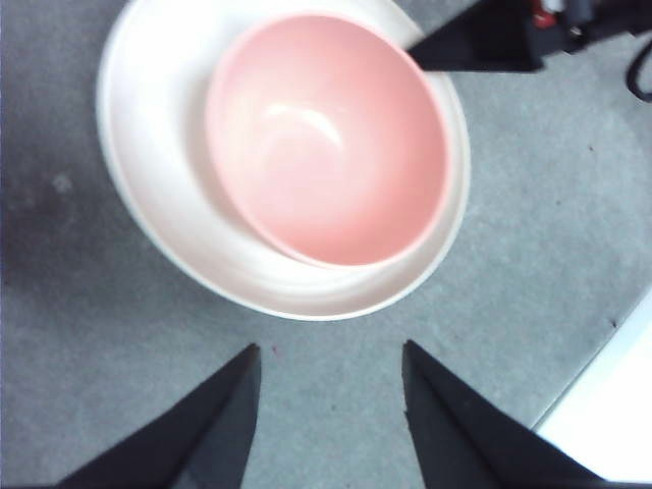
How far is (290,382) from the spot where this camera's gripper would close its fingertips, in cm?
15.5

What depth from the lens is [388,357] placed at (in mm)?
295

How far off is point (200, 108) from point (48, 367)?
0.153 m

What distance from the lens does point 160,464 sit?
7.2cm

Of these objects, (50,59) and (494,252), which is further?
(494,252)

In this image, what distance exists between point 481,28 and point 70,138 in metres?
0.249

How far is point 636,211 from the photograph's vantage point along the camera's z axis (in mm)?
430

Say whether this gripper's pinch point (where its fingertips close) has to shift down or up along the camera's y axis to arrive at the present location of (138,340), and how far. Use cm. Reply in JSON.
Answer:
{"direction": "down", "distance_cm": 2.1}

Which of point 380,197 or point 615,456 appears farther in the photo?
point 615,456

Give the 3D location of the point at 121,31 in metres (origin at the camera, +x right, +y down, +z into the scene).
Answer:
(-0.105, -0.107, 0.231)

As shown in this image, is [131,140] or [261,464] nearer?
[131,140]

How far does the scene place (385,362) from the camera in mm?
294

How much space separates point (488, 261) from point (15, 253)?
0.984 ft

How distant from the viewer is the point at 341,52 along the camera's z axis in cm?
26.8

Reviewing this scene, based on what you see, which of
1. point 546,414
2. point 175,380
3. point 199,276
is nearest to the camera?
point 199,276

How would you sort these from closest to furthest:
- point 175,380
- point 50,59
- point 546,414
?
point 175,380, point 50,59, point 546,414

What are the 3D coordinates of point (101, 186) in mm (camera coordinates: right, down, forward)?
(-130, -33, 260)

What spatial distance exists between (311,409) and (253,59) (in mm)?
198

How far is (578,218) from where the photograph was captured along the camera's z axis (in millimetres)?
398

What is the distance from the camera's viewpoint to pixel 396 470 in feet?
0.906

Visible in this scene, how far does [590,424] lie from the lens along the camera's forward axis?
0.339 metres

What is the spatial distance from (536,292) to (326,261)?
0.649 feet

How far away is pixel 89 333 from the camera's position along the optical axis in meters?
0.237

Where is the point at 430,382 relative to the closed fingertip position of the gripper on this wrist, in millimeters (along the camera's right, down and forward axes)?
(19, -1, -26)

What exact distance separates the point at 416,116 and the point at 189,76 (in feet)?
0.434

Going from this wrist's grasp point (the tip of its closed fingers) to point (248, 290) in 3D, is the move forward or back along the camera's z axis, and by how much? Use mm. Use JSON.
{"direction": "forward", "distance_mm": 113}

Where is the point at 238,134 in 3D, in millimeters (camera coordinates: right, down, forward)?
(-53, -62, 261)
